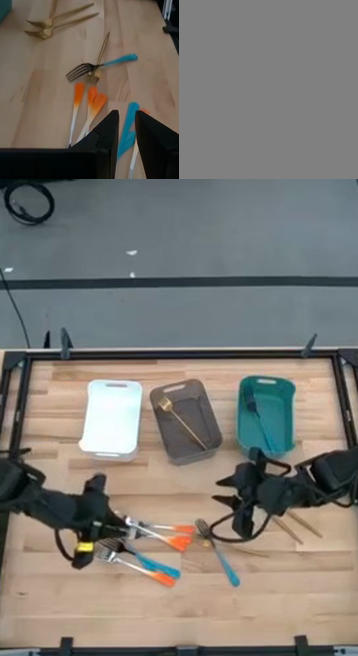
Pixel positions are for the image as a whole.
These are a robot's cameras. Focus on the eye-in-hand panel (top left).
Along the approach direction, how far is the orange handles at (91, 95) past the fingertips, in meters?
approx. 0.174m
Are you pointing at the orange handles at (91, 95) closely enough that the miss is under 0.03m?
no
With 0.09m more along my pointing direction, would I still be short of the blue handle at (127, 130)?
yes
